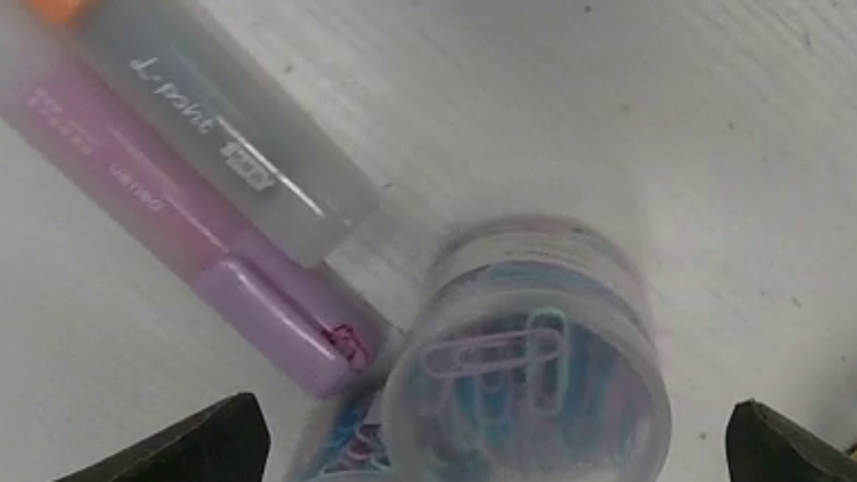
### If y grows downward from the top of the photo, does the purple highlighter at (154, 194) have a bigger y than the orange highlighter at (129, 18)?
yes

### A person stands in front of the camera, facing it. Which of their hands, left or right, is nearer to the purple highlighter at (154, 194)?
right

